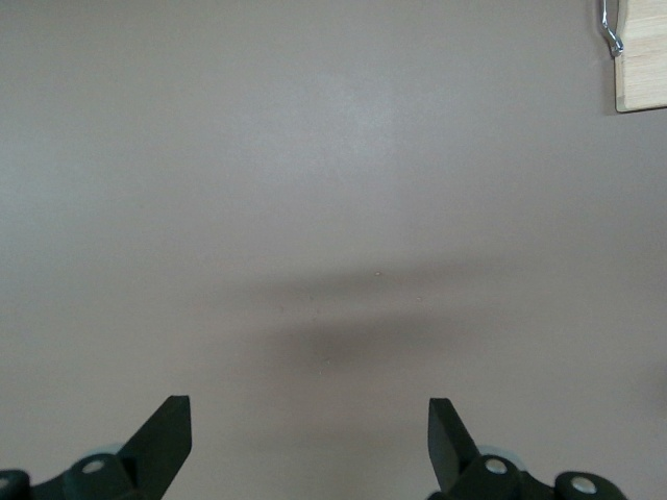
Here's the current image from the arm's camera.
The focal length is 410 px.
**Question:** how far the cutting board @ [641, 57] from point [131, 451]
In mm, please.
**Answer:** Looks like 578 millimeters.

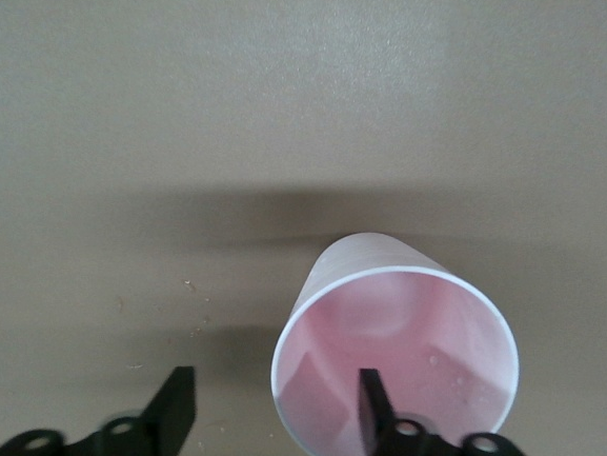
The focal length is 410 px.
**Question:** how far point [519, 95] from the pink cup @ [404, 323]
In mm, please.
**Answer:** Looks like 120 millimeters.

